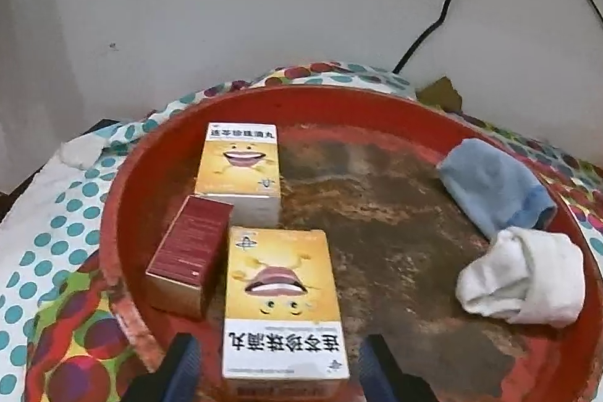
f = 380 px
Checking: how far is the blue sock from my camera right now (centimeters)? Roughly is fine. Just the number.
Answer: 25
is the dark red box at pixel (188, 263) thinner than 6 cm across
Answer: Yes
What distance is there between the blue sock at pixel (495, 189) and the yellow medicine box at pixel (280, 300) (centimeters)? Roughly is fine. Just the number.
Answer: 19
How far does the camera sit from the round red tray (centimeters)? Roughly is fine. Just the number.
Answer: 14
